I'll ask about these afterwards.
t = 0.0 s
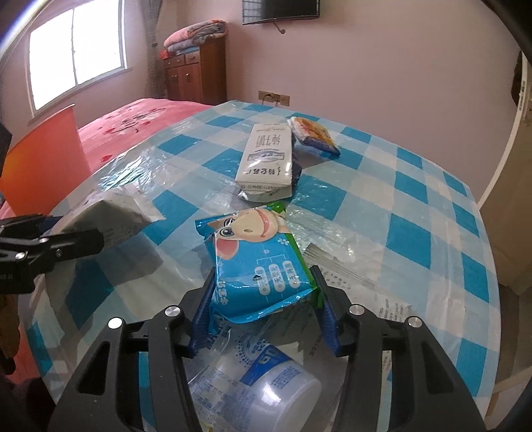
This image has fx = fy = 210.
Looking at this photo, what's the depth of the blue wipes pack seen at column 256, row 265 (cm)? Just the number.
10.2
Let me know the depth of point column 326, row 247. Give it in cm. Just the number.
16.6
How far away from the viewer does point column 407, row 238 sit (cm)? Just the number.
17.4
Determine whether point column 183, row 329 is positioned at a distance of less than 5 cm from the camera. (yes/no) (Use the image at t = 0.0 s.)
no
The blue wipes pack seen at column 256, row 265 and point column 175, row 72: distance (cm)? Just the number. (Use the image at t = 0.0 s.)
259.0
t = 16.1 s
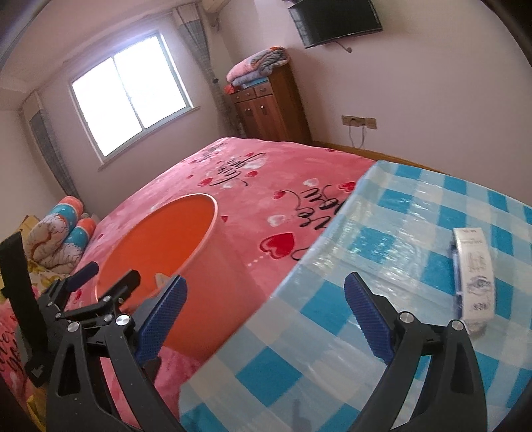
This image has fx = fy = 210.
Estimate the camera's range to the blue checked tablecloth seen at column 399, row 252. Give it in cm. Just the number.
23.9
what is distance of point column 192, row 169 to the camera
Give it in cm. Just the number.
125.7
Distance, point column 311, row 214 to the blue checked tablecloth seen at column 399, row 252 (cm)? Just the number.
31.5
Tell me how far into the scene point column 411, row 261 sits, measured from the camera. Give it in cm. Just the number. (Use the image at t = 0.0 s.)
15.6
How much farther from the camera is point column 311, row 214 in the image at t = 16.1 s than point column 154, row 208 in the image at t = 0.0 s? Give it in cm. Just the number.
39.4
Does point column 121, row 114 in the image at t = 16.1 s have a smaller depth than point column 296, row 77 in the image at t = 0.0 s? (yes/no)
no
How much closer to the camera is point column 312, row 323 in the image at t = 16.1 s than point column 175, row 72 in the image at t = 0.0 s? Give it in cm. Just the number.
150.0
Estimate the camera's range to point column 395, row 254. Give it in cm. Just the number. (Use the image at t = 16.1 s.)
23.9
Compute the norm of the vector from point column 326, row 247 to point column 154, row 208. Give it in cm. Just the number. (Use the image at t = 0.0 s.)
14.5
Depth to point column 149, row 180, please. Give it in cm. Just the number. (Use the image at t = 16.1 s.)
230.5
